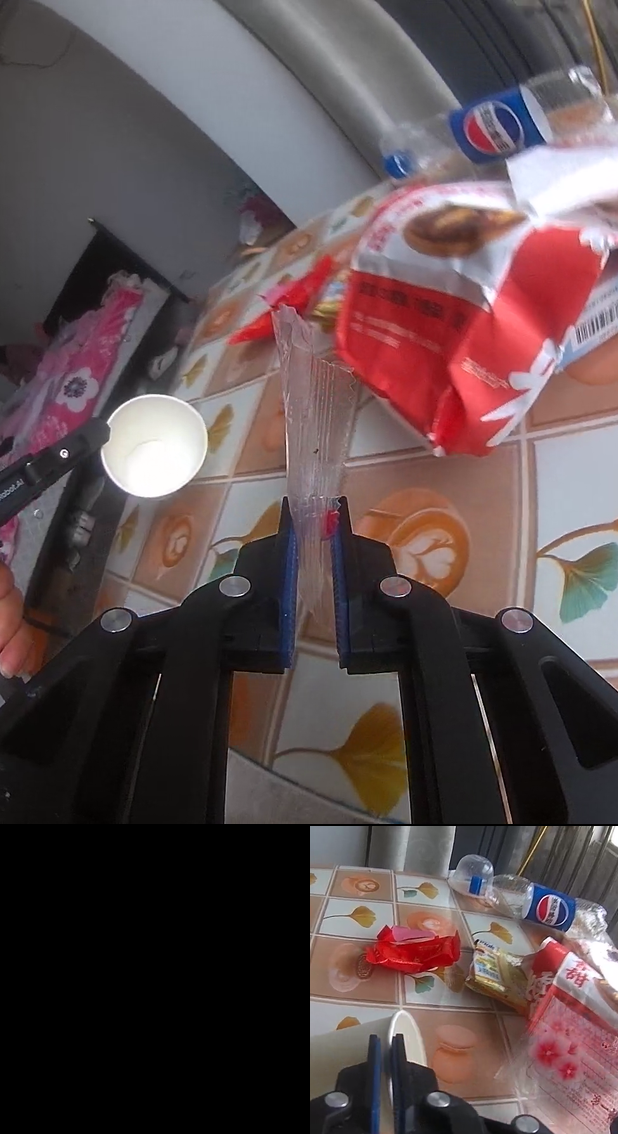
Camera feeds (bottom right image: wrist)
Relative to the camera, the yellow snack packet at (x=497, y=973) sits at a depth of 30.8 centimeters.
Pixel (x=375, y=935) is at a depth of 32.6 centimeters.
As for pixel (x=538, y=878) and the white paper cup at (x=325, y=1059), the farther away is pixel (x=538, y=878).
Measured in 3D, the distance from the red wrapper at (x=414, y=952) to the yellow snack packet at (x=497, y=973) is 9.3 centimeters.
The distance from the camera to the red wrapper at (x=414, y=952) is 29.9 centimeters.
In this image, the depth of the Pepsi bottle at (x=543, y=904) is roughly 43.2 centimeters.
